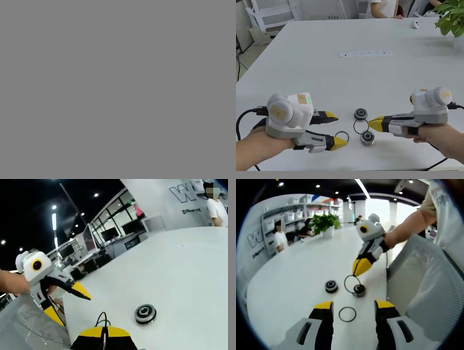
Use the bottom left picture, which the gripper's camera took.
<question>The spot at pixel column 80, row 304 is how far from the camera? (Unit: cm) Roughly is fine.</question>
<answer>33</answer>
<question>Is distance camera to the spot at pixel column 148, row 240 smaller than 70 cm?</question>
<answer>No.</answer>
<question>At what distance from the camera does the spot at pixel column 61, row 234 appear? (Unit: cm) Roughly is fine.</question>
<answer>382</answer>
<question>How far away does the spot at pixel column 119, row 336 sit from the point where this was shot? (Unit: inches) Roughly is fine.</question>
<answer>3</answer>
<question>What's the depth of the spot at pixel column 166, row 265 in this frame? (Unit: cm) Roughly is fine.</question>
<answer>31</answer>
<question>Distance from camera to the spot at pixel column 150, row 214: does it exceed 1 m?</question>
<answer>Yes.</answer>
